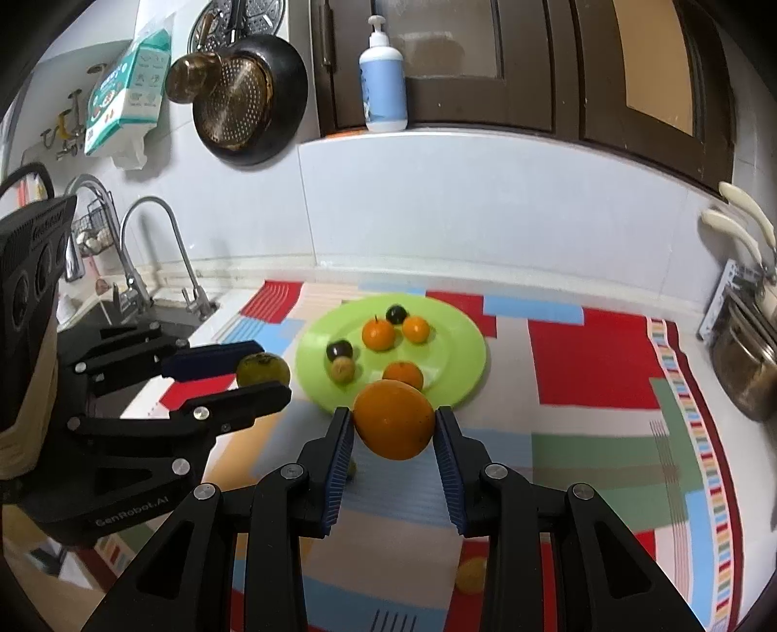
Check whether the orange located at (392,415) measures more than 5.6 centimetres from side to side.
no

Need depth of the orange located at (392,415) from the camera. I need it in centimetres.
10.7 centimetres

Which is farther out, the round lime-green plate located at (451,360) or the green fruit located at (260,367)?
the round lime-green plate

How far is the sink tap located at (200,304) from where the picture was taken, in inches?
18.6 inches

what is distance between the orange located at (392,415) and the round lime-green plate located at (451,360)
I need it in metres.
0.233 metres

